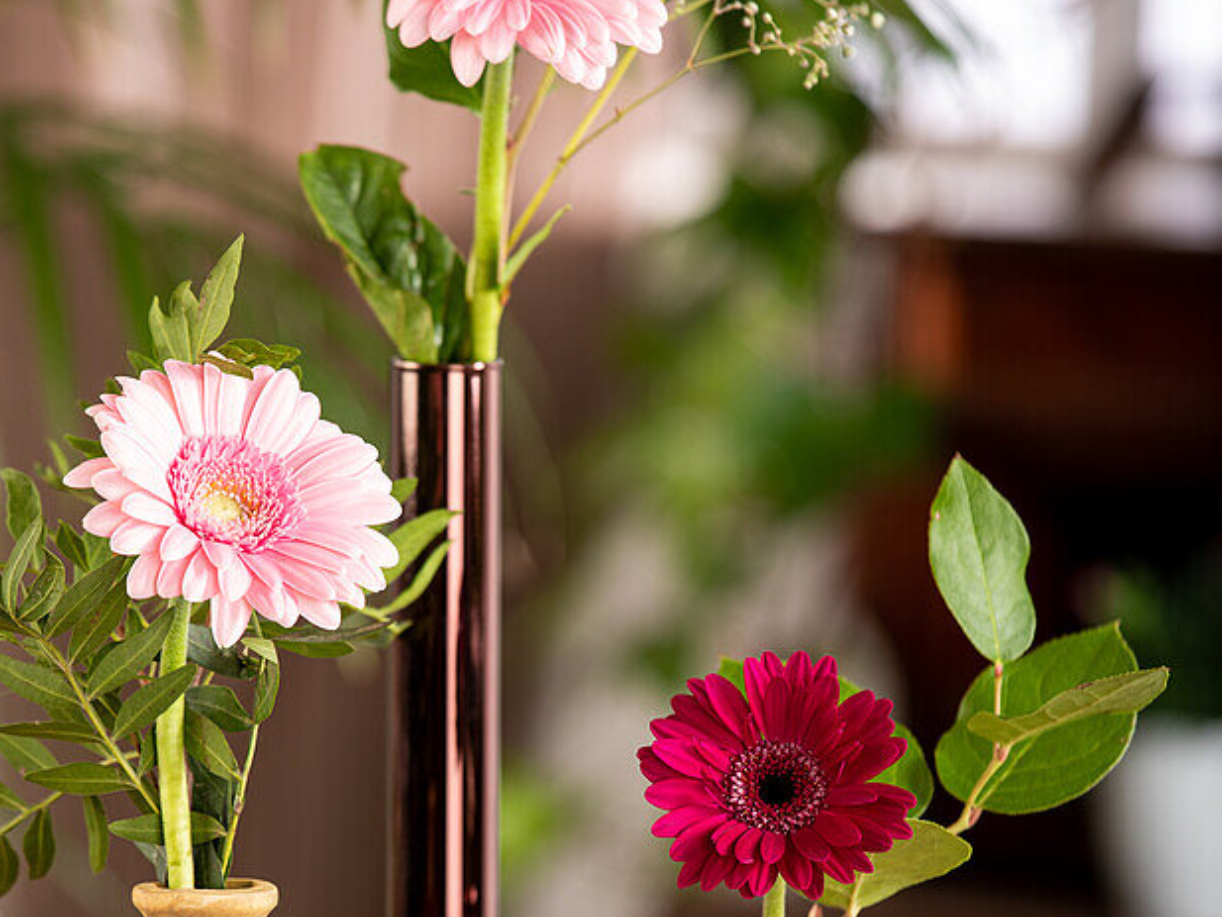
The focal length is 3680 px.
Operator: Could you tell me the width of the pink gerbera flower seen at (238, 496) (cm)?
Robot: 8.7 cm
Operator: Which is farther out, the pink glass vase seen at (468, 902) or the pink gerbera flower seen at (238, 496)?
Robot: the pink glass vase
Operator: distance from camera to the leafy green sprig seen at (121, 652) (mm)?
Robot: 967 mm
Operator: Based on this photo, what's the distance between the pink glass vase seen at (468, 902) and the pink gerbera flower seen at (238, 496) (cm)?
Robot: 20.5 cm
